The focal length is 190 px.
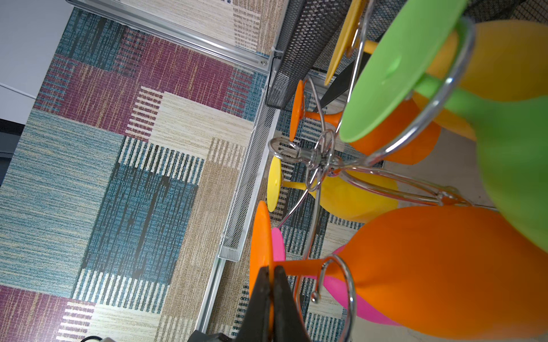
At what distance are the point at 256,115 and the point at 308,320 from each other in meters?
0.586

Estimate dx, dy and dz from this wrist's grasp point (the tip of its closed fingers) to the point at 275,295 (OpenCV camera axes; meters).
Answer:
(0.001, -0.005, -0.021)

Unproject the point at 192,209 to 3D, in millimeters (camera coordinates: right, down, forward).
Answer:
(-216, 105, 531)

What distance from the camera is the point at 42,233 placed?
46.5cm

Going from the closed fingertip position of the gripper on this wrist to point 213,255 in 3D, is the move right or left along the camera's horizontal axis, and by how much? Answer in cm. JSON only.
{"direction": "left", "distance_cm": 15.9}

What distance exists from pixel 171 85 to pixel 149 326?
0.603 meters

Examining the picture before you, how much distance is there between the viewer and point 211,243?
53.6 centimetres

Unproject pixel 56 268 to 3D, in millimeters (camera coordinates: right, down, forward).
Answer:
(-521, 224, 467)

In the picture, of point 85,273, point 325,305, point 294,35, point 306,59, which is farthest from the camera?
point 325,305

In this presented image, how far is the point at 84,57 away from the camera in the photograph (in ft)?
1.652

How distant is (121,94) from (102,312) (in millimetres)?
522

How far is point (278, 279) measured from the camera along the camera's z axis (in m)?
0.082

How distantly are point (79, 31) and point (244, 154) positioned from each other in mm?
524

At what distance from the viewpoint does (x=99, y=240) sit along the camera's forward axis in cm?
48.6

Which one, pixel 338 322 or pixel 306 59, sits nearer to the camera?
pixel 306 59

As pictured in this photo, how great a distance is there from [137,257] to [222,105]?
0.446 m

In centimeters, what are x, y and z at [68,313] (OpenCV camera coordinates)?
(-49.1, 32.8, 46.6)

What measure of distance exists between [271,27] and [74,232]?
668 mm

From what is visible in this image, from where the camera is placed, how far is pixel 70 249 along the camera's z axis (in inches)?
18.66

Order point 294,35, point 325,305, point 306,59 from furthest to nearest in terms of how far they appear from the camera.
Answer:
1. point 325,305
2. point 306,59
3. point 294,35

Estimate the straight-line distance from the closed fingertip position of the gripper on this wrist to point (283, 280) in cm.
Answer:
1.6

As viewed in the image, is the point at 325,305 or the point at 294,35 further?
the point at 325,305

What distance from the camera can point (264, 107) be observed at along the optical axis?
1.788 ft

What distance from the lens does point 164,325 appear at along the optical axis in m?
0.504

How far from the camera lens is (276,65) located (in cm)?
49.2

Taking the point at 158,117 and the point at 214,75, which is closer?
the point at 158,117

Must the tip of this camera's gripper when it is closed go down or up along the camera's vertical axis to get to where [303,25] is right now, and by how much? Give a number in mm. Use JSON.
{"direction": "up", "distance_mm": 206}
